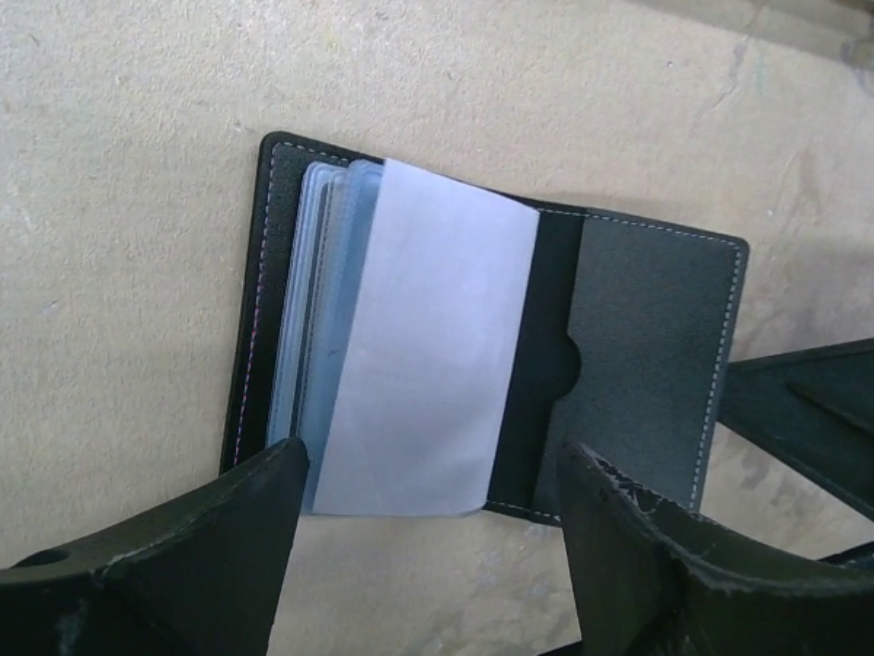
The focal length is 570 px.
- Relative to where the hand is now, is the card holder at pixel (x=632, y=298) left or right?
- Right.
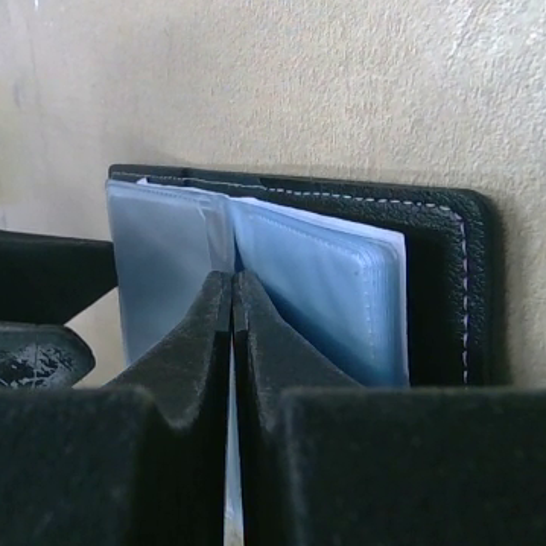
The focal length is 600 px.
- Relative to where the hand is now, is the card holder at pixel (x=450, y=227) left or right?
- Right.
